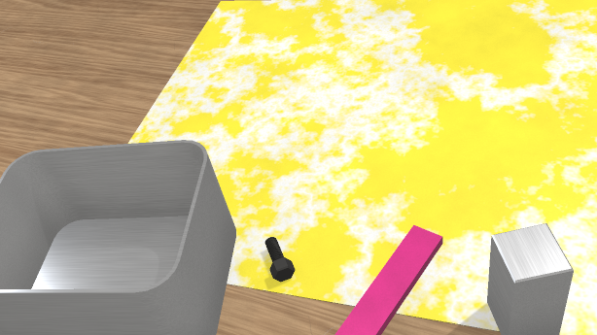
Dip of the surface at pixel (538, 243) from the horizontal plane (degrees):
0°
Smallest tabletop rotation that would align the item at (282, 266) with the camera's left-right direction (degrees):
71°
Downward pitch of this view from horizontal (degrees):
44°
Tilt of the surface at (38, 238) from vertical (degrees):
0°
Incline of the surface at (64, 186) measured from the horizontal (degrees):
90°
